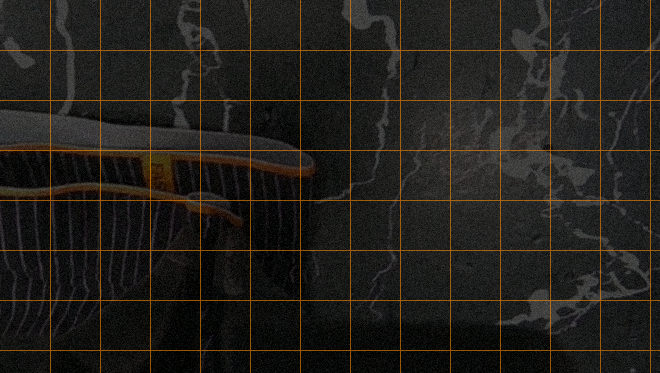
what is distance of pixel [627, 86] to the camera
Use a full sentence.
The scene depth at pixel [627, 86] is 17.2 centimeters.
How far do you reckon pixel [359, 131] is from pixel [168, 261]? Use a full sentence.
Measured point to point, pixel [359, 131] and pixel [168, 261] are 8.4 centimeters apart.
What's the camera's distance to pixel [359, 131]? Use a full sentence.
Pixel [359, 131] appears at a camera distance of 17.9 centimeters.
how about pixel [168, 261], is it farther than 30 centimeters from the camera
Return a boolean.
False
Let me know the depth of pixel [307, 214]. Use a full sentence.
In this image, the depth of pixel [307, 214] is roughly 18.1 centimeters.
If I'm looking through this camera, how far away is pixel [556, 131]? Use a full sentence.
The distance from the camera to pixel [556, 131] is 17.7 centimeters.
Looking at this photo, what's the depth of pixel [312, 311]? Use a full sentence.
The distance from the camera to pixel [312, 311] is 20.5 centimeters.
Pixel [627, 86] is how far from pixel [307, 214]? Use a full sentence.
Measured point to point, pixel [307, 214] and pixel [627, 86] are 9.7 centimeters apart.
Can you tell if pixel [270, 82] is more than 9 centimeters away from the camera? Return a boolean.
True
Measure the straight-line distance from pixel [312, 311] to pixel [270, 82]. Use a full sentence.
Pixel [312, 311] and pixel [270, 82] are 8.3 centimeters apart.
